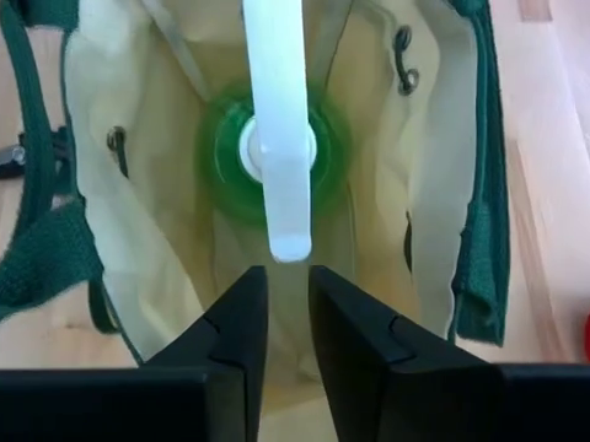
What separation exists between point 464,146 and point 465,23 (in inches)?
1.53

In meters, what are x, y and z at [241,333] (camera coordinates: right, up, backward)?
(-0.009, -0.019, -0.067)

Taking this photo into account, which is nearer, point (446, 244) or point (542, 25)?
point (446, 244)

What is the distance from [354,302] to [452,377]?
3.6 cm

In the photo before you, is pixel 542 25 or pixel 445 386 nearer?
pixel 445 386

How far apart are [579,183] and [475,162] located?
19.6 centimetres

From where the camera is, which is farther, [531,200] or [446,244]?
[531,200]

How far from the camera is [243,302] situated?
0.080 meters

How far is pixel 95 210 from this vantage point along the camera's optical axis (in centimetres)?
11.1

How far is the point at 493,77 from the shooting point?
0.421 ft

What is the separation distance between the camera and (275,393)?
0.736ft

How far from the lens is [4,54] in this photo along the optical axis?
0.290m

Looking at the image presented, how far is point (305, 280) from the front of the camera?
0.240m

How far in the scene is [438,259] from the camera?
0.140 metres

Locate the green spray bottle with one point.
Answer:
[266,155]

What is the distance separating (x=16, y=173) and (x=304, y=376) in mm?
235

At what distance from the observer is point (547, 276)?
0.260 meters

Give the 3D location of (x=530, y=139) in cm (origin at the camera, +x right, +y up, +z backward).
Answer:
(16.0, 5.6, -28.7)
